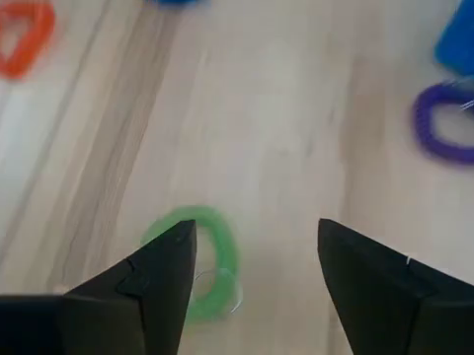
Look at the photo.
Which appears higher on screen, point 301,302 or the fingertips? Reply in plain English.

The fingertips are higher in the image.

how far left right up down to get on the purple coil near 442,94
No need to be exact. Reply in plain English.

To point right at the purple coil near 442,94, I need to shift 0.11 m right and 0.04 m up.

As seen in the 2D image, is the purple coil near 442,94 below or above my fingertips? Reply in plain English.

The purple coil near 442,94 appears above the fingertips in the 2D image.

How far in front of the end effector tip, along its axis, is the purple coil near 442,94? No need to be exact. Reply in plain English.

The forward distance from the fingertips along the gripper's pointing direction to the purple coil near 442,94 is 0.10 m.

